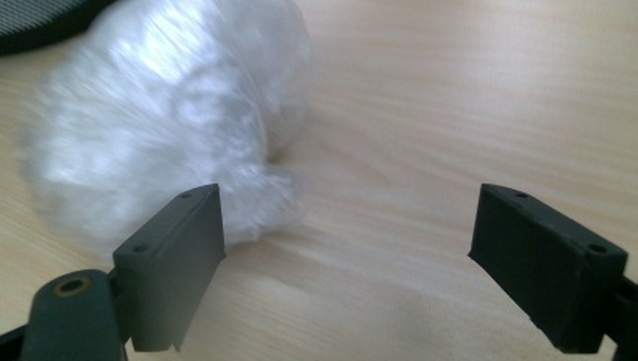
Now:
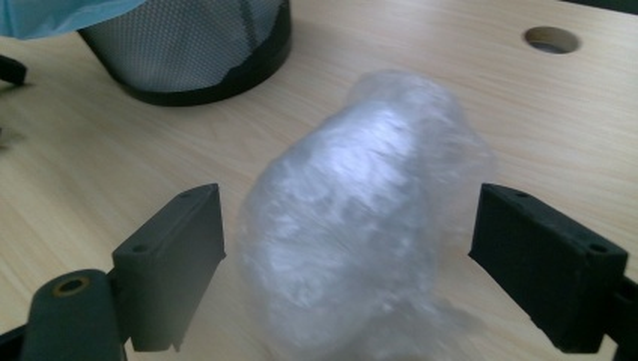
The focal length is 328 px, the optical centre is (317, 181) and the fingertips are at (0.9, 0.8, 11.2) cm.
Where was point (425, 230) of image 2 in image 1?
[231, 95]
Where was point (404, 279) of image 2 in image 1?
[216, 148]
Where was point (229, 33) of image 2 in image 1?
out of view
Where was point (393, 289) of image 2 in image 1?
[207, 160]
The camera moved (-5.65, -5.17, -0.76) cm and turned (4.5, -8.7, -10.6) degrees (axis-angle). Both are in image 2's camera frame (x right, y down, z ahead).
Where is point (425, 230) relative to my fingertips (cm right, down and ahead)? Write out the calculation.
Same point in image 1: (231, 95)
Lens distortion: small
Corrected for the turn = (231, 95) rotated by (-4.5, 8.7, 10.6) degrees = (297, 114)
Parallax in x = 297 − 425 = -128 px
Pixels from centre = 297 − 317 = -20 px
Depth = (focal length × move right − pixels from centre × move ahead) ÷ parallax = (328 × (-5.65) − (-20) × (-0.76)) ÷ (-128) = (-1853.2 − 15.2) ÷ (-128) = -1868.4 ÷ (-128) = 14.6 cm
Right of the camera = (x − centre x) × depth ÷ focal length = (425 − 317) × 14.6 ÷ 328 = 4.8 cm
Down from the camera = (y − centre y) × depth ÷ focal length = (230 − 181) × 14.6 ÷ 328 = 2.2 cm
From the fingertips = (right, down, depth) − fingertips = (4.8, 2.2, 14.6) − (0.9, 0.8, 11.2) = (3.9, 1.4, 3.4) cm
Between the fingers? no
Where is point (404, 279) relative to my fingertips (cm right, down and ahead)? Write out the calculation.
Same point in image 1: (216, 148)
Lens distortion: small
Corrected for the turn = (216, 148) rotated by (-4.5, 8.7, 10.6) degrees = (274, 162)
Parallax in x = 274 − 404 = -130 px
Pixels from centre = 274 − 317 = -43 px
Depth = (focal length × move right − pixels from centre × move ahead) ÷ parallax = (328 × (-5.65) − (-43) × (-0.76)) ÷ (-130) = (-1853.2 − 32.68) ÷ (-130) = -1885.88 ÷ (-130) = 14.5 cm
Right of the camera = (x − centre x) × depth ÷ focal length = (404 − 317) × 14.5 ÷ 328 = 3.8 cm
Down from the camera = (y − centre y) × depth ÷ focal length = (279 − 181) × 14.5 ÷ 328 = 4.3 cm
From the fingertips = (right, down, depth) − fingertips = (3.8, 4.3, 14.5) − (0.9, 0.8, 11.2) = (2.9, 3.5, 3.3) cm
Between the fingers? no
